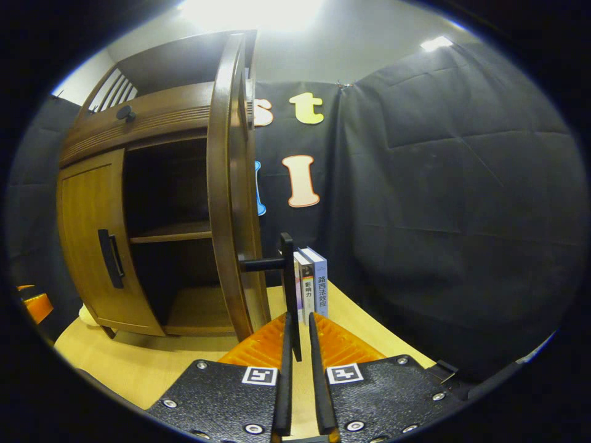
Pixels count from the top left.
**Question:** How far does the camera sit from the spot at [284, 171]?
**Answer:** Around 1.063m

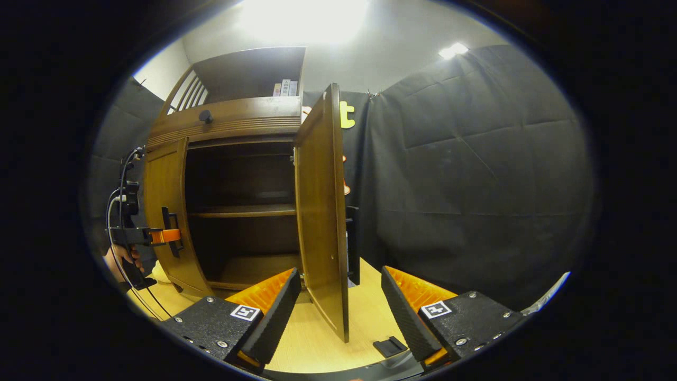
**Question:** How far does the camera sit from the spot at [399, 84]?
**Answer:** Around 0.900m

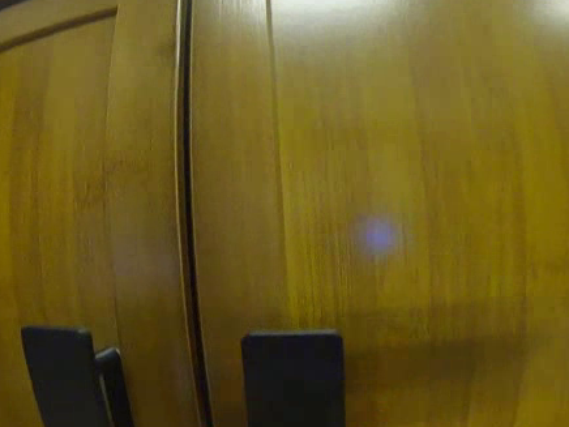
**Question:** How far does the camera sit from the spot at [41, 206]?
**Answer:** Around 0.156m

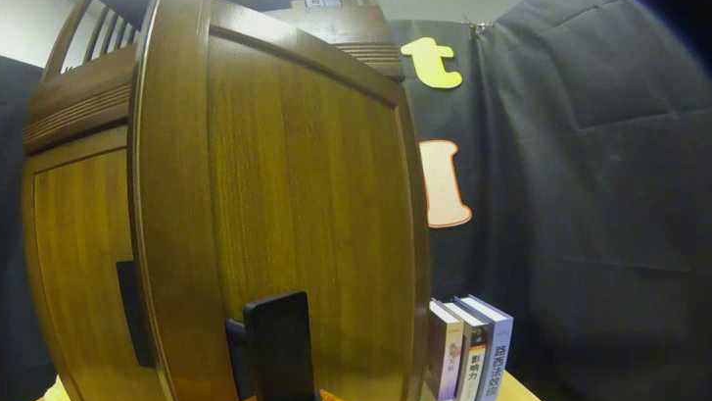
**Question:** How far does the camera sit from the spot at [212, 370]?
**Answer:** Around 0.111m

